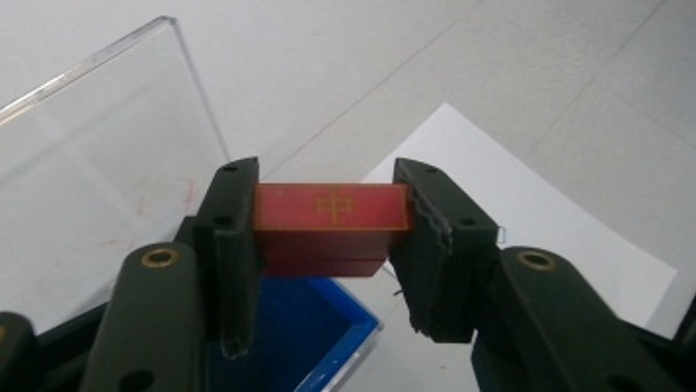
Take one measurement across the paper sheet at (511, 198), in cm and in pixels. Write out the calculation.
Actual span: about 15.7 cm
Endpoints: (403, 141), (671, 282)
Span in pixels = sqrt((671 - 403)^2 + (282 - 141)^2) = 303 px
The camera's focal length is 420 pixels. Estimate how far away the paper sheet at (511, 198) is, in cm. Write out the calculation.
Depth = focal length * actual span / span in pixels = 420 * 15.7 / 303 = 21.8 cm
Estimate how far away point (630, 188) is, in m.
0.241
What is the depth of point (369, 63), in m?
0.261
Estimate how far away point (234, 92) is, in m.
0.241
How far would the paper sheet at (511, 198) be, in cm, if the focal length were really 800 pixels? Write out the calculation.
Depth = focal length * actual span / span in pixels = 800 * 15.7 / 303 = 41.5 cm
